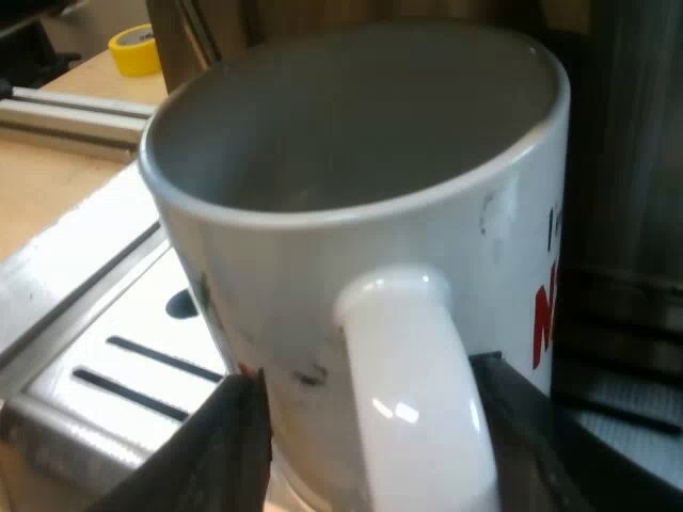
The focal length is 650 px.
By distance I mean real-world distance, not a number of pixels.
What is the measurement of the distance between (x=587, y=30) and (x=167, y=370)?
0.524 feet

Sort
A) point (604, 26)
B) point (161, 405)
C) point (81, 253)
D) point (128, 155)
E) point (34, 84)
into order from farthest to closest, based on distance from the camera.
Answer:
point (34, 84) → point (128, 155) → point (81, 253) → point (161, 405) → point (604, 26)

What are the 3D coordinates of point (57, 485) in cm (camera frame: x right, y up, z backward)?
(-9.0, -6.7, -20.3)

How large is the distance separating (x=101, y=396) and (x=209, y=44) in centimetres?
12.3

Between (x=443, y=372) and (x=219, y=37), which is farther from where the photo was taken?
(x=219, y=37)

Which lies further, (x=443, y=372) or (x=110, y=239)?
(x=110, y=239)

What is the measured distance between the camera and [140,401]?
0.677 feet

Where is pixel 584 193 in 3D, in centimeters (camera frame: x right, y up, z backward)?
(7.1, 2.3, -20.0)

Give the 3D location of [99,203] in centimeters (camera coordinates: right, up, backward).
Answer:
(-12.0, 3.1, -31.4)

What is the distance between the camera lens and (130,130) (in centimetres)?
44.2

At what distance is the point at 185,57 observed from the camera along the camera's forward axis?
0.798 ft

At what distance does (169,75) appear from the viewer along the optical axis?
0.257m

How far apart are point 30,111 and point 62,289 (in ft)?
0.928

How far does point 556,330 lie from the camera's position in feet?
0.670

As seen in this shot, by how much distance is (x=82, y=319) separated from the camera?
243mm

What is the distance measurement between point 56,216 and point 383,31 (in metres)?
0.314

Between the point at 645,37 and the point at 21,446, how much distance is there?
0.214 metres

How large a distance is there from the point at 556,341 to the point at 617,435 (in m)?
0.036

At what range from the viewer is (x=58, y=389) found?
0.215 meters

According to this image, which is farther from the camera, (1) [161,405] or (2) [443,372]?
(1) [161,405]

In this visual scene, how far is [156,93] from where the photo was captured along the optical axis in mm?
536

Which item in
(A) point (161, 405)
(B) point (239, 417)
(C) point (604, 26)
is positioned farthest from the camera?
(A) point (161, 405)

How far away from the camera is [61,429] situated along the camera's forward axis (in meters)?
0.203
